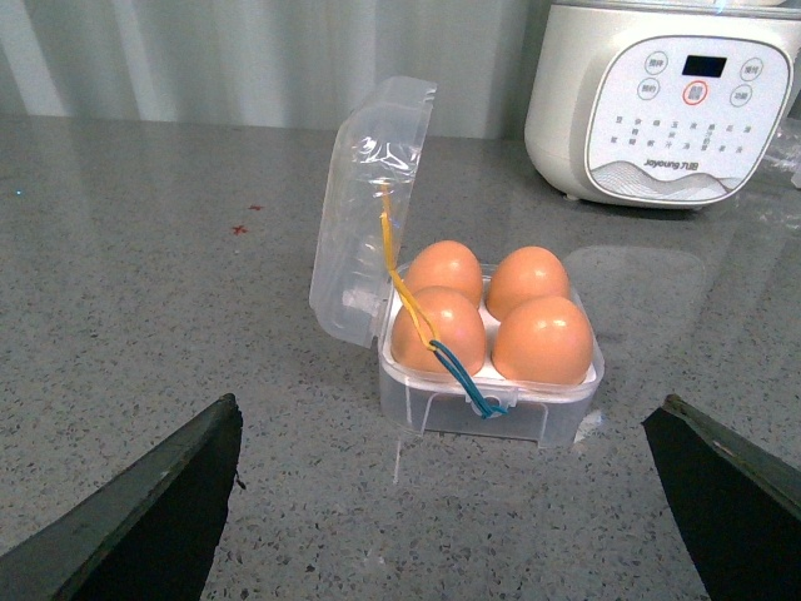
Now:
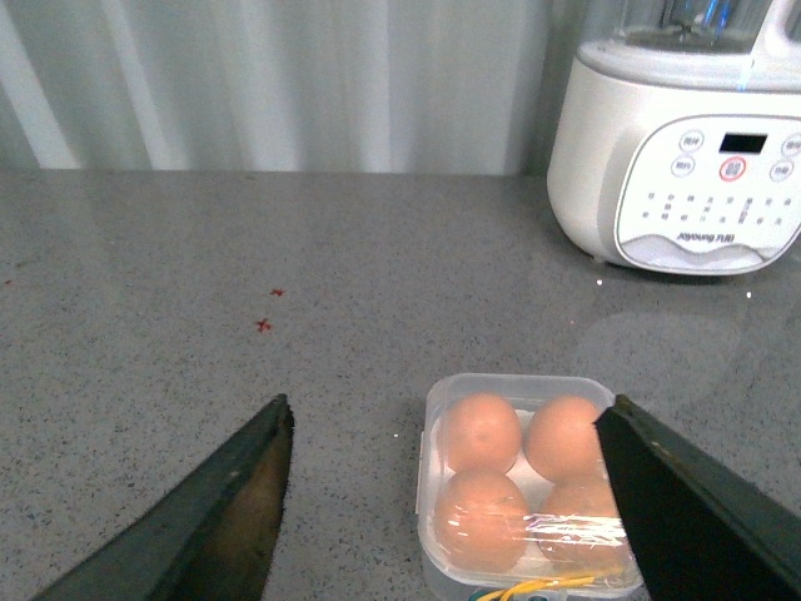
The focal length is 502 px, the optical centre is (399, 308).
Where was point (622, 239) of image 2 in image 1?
[592, 166]
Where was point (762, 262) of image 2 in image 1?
[725, 193]
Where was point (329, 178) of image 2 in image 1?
[315, 133]
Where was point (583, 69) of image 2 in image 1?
[558, 7]
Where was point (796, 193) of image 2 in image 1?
[756, 120]
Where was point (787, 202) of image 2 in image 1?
[747, 129]
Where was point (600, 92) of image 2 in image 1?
[572, 22]
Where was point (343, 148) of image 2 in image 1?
[329, 104]
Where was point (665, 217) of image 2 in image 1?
[632, 142]
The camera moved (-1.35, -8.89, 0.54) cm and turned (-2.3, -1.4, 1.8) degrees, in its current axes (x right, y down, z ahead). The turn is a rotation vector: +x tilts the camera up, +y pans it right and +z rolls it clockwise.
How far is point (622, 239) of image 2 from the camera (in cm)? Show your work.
Match in image 1: (592, 166)
Lens distortion: small
Without the rotation = (592, 166) rotated by (2.3, 1.4, -1.8) degrees = (604, 136)
Parallax in y = 136 − 239 = -103 px
Pixels from centre = 136 − 308 = -172 px
Depth = (focal length × move down − pixels from centre × move ahead) / parallax = (502 × (-8.89) − (-172) × 0.54) / (-103) = (-4462.78 − (-92.88)) / (-103) = -4369.9 / (-103) = 42.4 cm
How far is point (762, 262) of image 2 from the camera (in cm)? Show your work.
Match in image 1: (725, 193)
Lens distortion: small
Without the rotation = (725, 193) rotated by (2.3, 1.4, -1.8) degrees = (742, 159)
Parallax in y = 159 − 262 = -103 px
Pixels from centre = 159 − 308 = -149 px
Depth = (focal length × move down − pixels from centre × move ahead) / parallax = (502 × (-8.89) − (-149) × 0.54) / (-103) = (-4462.78 − (-80.46)) / (-103) = -4382.32 / (-103) = 42.5 cm
